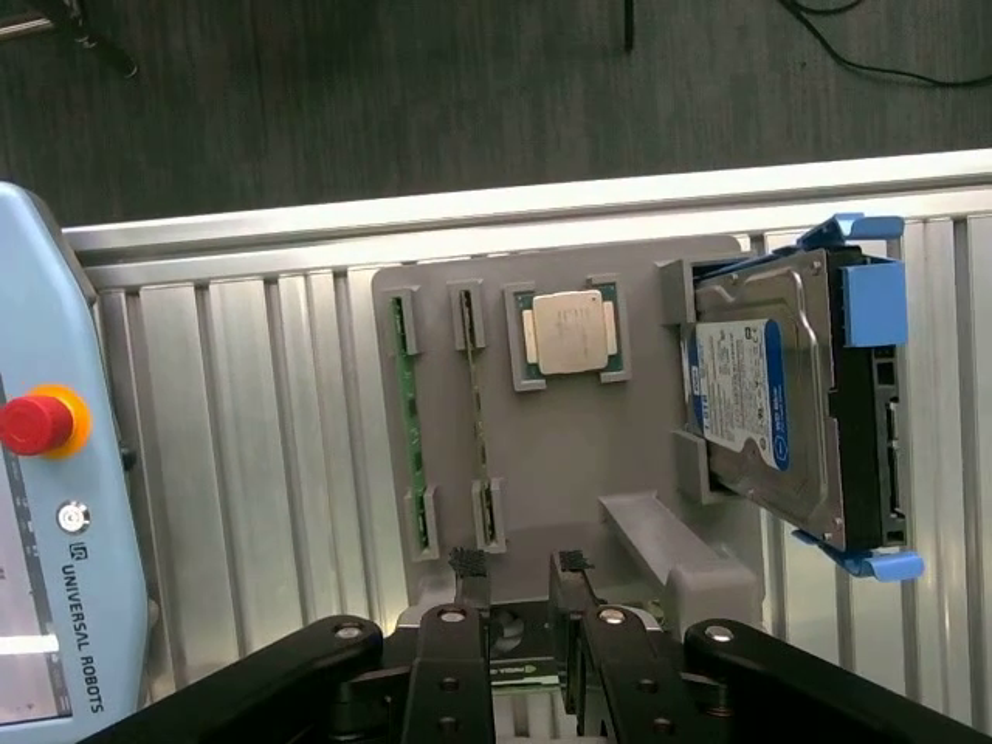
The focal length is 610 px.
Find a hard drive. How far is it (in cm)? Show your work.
Position in the image: (791, 388)
Edges: (794, 253), (794, 524)
Size in the image = 524 − 253 = 271 px
Actual size ≈ 10.1 cm
Depth = focal length × actual size / size in the image = 610 × 10.1 / 271 = 22.7 cm
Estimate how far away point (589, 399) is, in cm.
34.4
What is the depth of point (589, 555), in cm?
34.9
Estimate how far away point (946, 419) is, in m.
0.36
